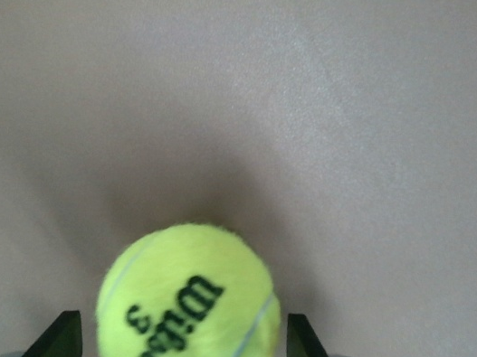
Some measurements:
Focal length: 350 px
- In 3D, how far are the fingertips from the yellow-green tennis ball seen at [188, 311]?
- 5.3 cm
